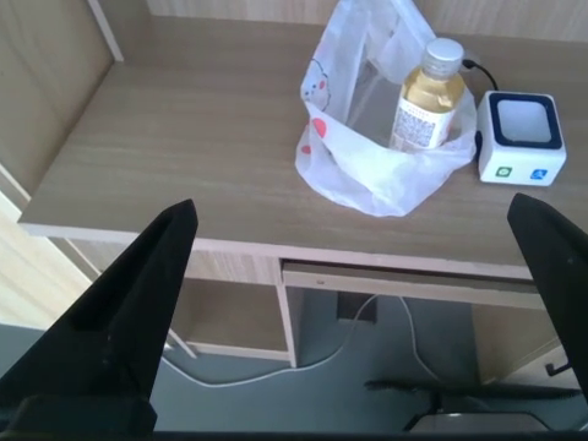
Input: Need depth of the spot at <493, 206> from the camera. Answer in cm. Format: JSON
Output: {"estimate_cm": 50.2}
Input: Does the spot at <90, 177> lie beyond 30 cm of the camera? Format: JSON
Output: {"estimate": true}
Input: From the camera, how far is the spot at <5, 336>? Answer in cm. Format: JSON
Output: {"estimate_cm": 118.3}
Input: Work out how far the spot at <419, 374> is from the camera's viewpoint. Answer in cm. Format: JSON
Output: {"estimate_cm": 104.1}
Input: Who is nearer to the camera, the spot at <278, 139> or the spot at <92, 222>? Format: JSON
Output: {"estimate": "spot at <92, 222>"}
Input: Measure how far the spot at <278, 139> and the spot at <418, 343> are from each other. Answer in cm. Format: JSON
Output: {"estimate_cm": 77.0}
Input: In the actual world, the spot at <5, 336> is how far from the spot at <493, 206>? Answer in cm. Format: JSON
Output: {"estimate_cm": 130.9}
